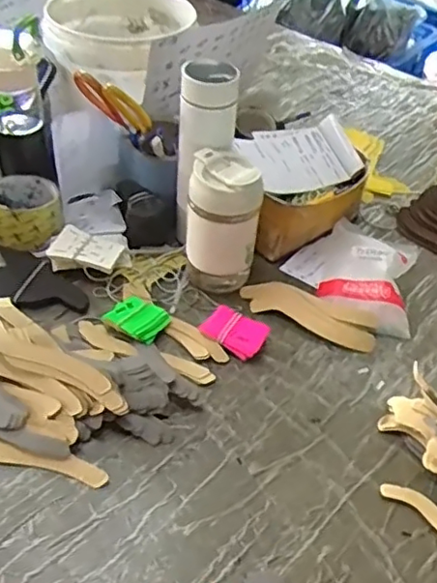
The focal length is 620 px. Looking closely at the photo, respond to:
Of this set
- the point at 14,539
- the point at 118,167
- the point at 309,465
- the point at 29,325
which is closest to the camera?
the point at 14,539

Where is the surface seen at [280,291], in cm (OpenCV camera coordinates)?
(7.6, 0.0, 75.1)

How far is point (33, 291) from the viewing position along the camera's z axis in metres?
0.75

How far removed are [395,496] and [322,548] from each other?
91 mm

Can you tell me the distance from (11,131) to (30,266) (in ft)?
0.68

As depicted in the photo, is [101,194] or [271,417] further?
[101,194]

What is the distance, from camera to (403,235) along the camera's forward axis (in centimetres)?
87.8

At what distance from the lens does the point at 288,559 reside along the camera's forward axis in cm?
51.8

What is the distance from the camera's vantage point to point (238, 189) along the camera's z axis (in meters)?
0.68

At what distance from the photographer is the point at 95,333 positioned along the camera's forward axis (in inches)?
27.59

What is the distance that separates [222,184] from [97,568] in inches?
15.74

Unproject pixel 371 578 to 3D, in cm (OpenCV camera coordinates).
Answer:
(13.0, 24.4, 50.9)

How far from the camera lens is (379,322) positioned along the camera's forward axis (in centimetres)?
72.6

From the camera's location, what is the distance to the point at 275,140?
848 mm

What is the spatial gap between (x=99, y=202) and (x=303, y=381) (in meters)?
0.41

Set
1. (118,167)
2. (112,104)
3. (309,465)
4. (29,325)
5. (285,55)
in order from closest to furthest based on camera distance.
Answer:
(309,465), (29,325), (112,104), (118,167), (285,55)

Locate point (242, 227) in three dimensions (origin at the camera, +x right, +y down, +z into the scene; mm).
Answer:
(27, -72, 708)

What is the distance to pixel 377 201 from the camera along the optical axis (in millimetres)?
926

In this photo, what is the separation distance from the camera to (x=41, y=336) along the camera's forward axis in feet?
2.14

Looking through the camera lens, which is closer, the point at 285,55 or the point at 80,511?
the point at 80,511

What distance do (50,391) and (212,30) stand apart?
1.728ft

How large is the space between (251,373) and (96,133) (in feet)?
1.29

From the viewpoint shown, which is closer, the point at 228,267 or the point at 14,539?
the point at 14,539
